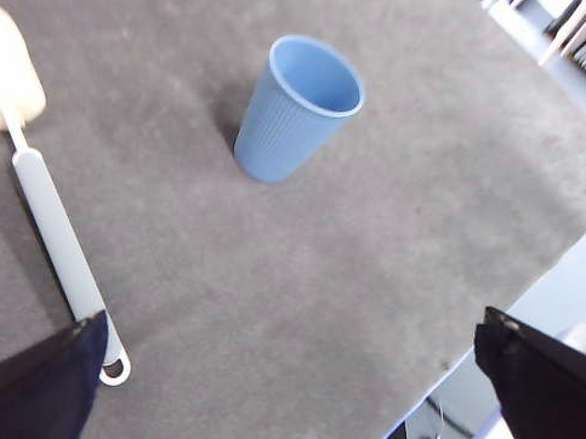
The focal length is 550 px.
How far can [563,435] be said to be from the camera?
80 millimetres

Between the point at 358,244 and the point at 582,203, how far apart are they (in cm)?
39.3

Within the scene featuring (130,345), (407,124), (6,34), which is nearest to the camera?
(130,345)

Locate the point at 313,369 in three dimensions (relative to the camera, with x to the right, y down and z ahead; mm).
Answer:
(15, 109, 399)

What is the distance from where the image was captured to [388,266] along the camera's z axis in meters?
0.49

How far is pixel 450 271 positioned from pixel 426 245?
1.30 inches

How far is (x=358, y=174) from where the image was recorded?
54.5 centimetres

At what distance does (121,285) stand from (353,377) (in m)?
0.18

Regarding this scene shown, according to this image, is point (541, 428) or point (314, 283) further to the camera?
point (314, 283)

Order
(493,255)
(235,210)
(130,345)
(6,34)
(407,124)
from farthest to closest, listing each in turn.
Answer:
(407,124)
(493,255)
(235,210)
(6,34)
(130,345)

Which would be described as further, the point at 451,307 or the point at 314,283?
the point at 451,307

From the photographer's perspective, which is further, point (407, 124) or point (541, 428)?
point (407, 124)

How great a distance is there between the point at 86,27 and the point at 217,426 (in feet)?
1.16

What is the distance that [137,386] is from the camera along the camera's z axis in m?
0.10

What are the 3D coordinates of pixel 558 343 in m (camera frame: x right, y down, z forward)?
(0.044, 0.020, 0.091)

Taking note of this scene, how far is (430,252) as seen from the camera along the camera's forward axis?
1.734ft

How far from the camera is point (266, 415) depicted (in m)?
0.36

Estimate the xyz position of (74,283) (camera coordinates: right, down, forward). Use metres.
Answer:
(-0.133, 0.039, 0.337)

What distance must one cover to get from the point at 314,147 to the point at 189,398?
212mm

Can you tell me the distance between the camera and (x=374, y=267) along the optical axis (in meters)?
0.48

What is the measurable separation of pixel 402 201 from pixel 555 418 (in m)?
0.48

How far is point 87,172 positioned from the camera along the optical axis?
1.328 ft

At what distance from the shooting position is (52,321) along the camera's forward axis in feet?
1.10
